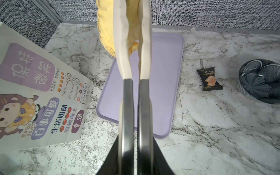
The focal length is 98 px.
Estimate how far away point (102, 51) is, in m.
0.47
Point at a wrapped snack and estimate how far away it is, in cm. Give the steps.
Pixel: (209, 78)
Edge pixels: (206, 68), (213, 89)
Span in the image = √((213 - 206)² + (89 - 68)²) = 22 px
Actual span ≈ 6.8 cm
Distance from the camera = focal length × actual span / span in the image = 98 × 6.8 / 22 = 30.3 cm
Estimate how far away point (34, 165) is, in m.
0.35
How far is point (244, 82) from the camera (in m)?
0.30
